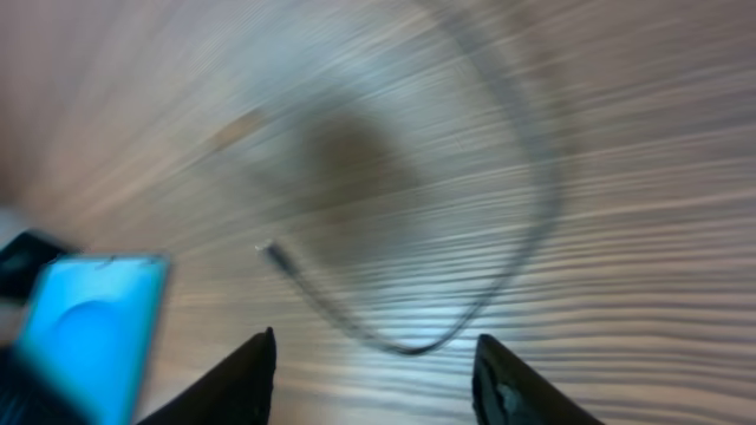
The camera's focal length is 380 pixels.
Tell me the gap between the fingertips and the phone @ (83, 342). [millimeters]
147 millimeters
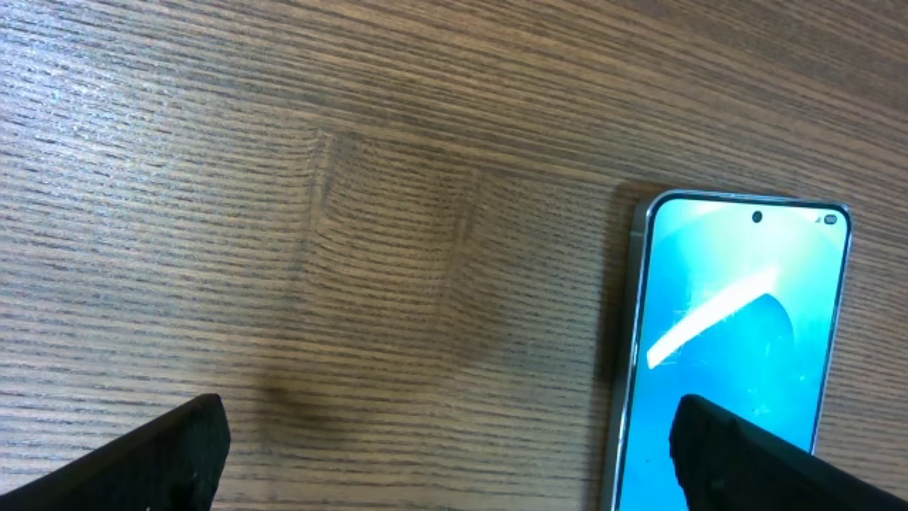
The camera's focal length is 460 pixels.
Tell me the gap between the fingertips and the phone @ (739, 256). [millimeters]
96 millimeters
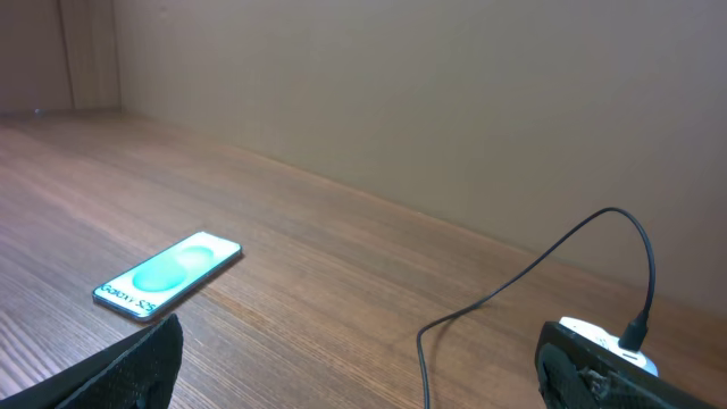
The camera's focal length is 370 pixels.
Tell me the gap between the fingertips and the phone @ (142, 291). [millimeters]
335 millimeters
